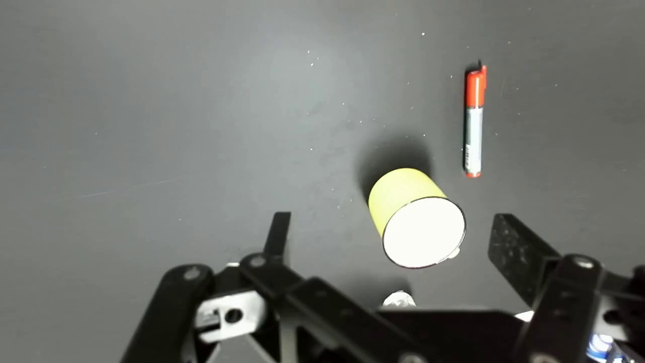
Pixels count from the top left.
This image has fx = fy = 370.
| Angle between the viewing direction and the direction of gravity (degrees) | 29 deg |
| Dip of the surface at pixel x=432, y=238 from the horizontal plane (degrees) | 1 deg |
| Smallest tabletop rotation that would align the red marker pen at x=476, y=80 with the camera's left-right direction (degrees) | 82 deg |
